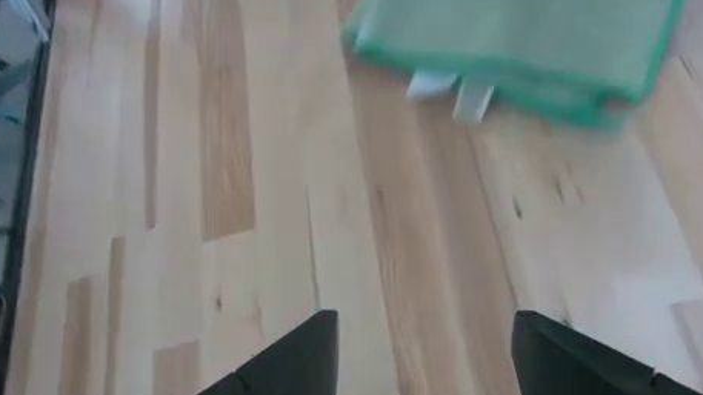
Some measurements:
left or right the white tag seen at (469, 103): Right
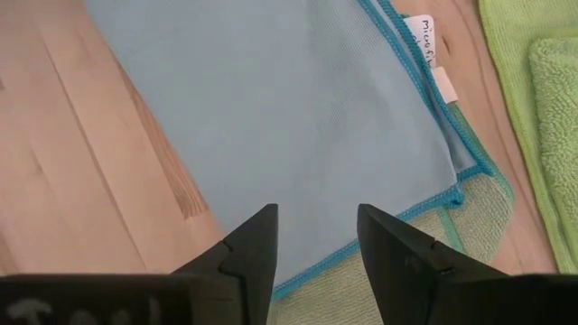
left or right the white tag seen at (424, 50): Right
